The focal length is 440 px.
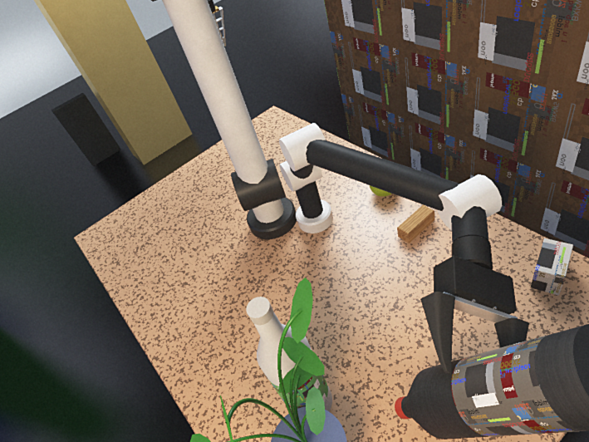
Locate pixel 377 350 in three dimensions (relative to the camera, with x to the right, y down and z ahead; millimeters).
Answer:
(149, 231, 774)

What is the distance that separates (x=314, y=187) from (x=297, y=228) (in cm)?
13.3

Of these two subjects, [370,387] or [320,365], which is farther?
[370,387]

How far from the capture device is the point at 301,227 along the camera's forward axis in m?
1.008

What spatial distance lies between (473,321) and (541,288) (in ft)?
0.442

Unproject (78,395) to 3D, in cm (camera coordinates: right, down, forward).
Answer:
(-90.8, 73.2, 183.0)

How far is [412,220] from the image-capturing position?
91.7 centimetres

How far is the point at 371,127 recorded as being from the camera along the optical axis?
5.241 ft

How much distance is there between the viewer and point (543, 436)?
2.045 ft

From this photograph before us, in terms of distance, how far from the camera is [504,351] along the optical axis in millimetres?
452

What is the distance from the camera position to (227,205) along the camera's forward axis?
1147 mm

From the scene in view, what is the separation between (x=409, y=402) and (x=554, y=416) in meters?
0.200

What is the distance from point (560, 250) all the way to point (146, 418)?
156.4 cm

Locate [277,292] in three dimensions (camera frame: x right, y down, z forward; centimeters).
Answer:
(-3.5, 15.0, 91.6)

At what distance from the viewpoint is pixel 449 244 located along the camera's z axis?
892 millimetres

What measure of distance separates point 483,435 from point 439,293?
16.2cm

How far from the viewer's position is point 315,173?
89.8cm

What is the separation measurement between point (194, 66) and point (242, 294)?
465 millimetres

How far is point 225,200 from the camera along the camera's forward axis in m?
1.163
